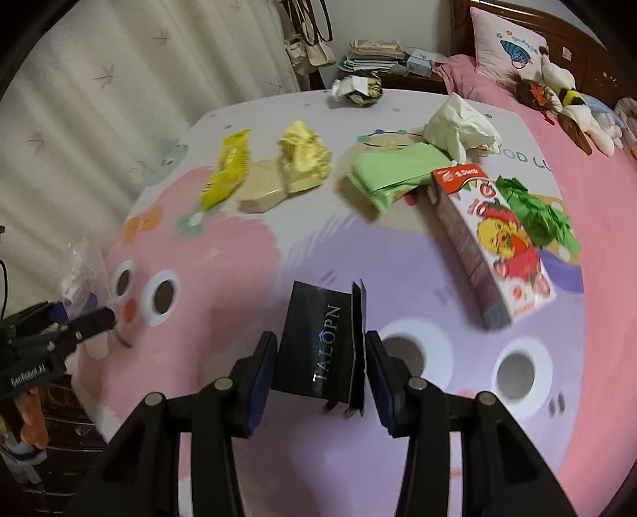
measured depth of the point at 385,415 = 7.2 centimetres
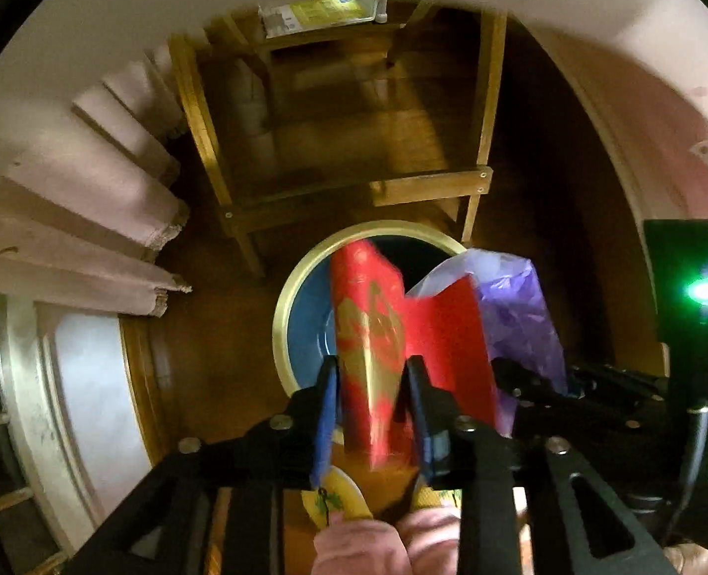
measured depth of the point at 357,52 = 65.4 centimetres
